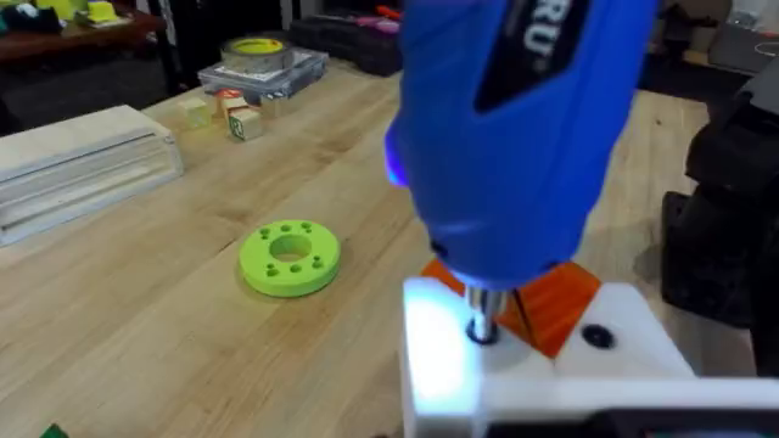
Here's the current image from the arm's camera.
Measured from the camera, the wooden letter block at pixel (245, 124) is 575 mm away.
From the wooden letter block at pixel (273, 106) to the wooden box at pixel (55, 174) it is 289 mm.
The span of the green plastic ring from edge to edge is 86 mm.
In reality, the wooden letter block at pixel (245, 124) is 41 mm wide.
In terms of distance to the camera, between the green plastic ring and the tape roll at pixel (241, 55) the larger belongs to the tape roll.
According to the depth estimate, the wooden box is 438 mm from the camera.
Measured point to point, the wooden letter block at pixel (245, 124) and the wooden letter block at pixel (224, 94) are 91 mm apart.
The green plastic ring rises 21 mm from the tabletop.
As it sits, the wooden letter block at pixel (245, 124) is 32 mm tall.
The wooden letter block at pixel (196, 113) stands 30 mm high.
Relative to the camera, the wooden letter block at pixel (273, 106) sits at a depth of 642 mm.
